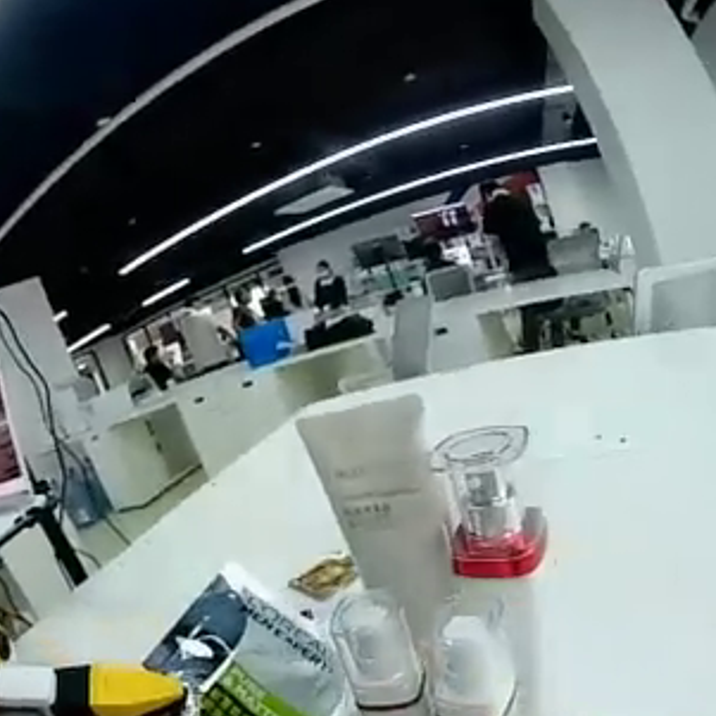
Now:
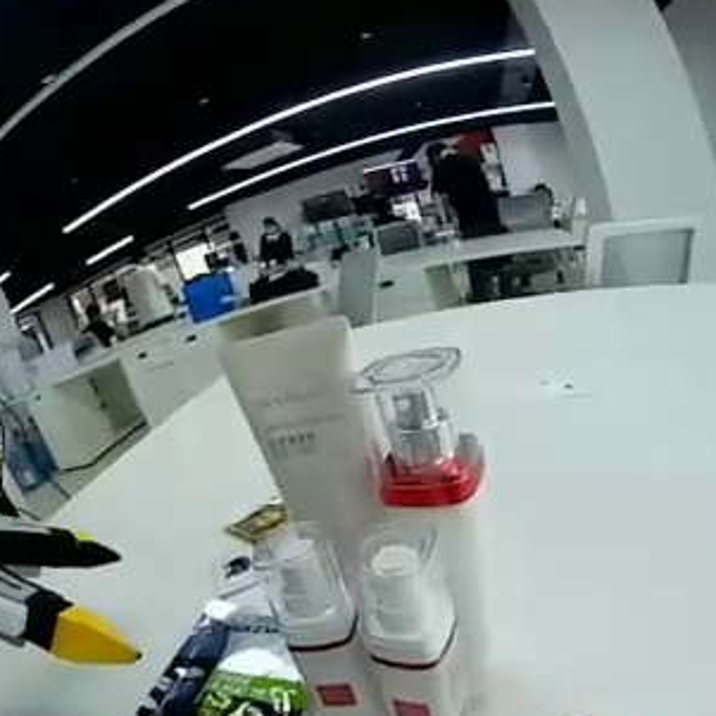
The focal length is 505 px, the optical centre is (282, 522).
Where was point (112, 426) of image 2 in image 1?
[168, 469]
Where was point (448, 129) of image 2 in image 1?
[495, 170]
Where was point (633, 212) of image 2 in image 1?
[680, 252]
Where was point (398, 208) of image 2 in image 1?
[449, 252]
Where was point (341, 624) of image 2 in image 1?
[409, 687]
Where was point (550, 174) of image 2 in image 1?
[596, 213]
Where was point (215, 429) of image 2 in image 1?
[275, 481]
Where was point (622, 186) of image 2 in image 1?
[666, 223]
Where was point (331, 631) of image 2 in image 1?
[399, 693]
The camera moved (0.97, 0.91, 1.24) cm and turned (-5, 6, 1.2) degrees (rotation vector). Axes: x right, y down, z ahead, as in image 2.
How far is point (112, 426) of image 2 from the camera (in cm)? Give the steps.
Same point in image 1: (168, 469)
Lens distortion: too large to triangulate
Depth by eye ≈ 375.4 cm
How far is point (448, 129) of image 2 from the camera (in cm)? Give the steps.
Same point in image 1: (495, 170)
Lens distortion: too large to triangulate
Depth by eye ≈ 396.6 cm
